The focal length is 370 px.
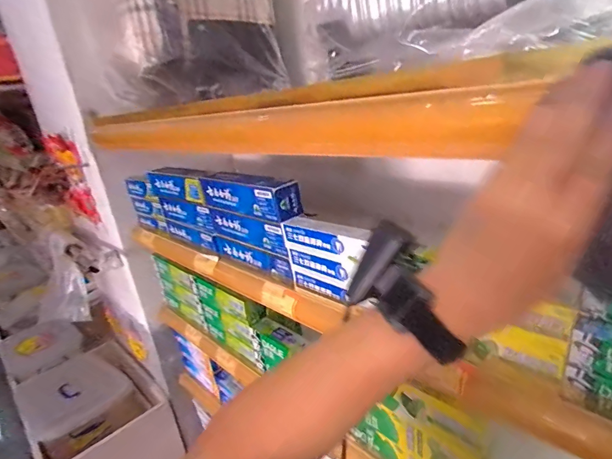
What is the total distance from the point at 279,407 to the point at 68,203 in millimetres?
1204

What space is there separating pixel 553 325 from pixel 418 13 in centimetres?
35.9

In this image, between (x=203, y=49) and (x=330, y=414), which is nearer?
(x=330, y=414)

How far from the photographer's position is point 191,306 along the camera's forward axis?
0.990 meters

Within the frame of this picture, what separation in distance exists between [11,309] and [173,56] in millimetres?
1623

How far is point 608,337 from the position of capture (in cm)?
27.6

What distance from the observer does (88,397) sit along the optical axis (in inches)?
48.77

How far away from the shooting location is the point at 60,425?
108.0 cm

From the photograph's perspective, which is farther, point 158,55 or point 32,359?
point 32,359

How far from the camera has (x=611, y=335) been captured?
0.903ft

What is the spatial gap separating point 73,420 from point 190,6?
109.0cm

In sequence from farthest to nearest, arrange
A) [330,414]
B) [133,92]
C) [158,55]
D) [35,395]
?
1. [35,395]
2. [133,92]
3. [158,55]
4. [330,414]

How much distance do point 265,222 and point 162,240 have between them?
0.457 m

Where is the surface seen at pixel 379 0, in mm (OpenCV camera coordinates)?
(90, -279, 446)

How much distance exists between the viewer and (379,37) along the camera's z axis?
461 millimetres

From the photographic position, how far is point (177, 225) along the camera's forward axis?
0.843m

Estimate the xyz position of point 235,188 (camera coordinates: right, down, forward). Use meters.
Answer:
(-0.110, -0.066, 0.602)

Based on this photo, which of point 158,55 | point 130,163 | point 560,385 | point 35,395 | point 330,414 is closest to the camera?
point 330,414

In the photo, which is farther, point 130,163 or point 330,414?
point 130,163

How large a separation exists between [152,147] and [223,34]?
265 millimetres

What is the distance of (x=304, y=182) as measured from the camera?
84.9 centimetres

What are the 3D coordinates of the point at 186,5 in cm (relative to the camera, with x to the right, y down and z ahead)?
(-20.6, -39.3, 67.0)

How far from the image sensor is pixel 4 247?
2.259 metres
